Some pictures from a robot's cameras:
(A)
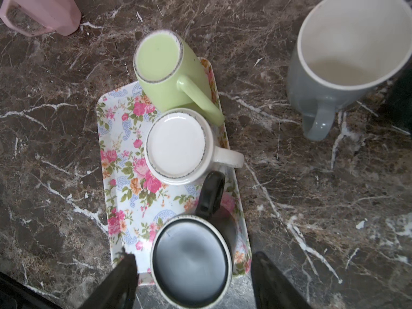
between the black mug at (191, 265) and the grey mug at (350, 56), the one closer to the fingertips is the black mug.
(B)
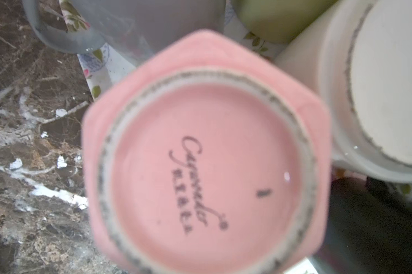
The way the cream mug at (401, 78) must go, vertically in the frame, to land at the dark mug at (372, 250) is down.
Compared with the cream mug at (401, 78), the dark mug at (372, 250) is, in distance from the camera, farther.
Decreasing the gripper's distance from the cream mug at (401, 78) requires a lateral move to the right.
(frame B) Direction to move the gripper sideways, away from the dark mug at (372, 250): left.
